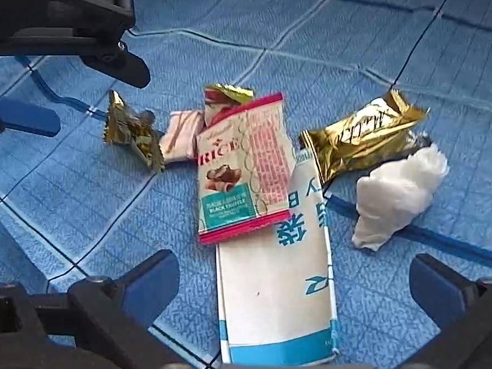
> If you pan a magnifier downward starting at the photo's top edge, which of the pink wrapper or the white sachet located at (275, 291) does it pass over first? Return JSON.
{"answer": "the pink wrapper"}
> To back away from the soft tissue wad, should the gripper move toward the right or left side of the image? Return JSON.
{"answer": "left"}
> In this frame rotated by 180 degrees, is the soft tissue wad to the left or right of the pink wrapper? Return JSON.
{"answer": "left"}
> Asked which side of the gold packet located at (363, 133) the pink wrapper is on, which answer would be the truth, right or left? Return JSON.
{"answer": "left"}
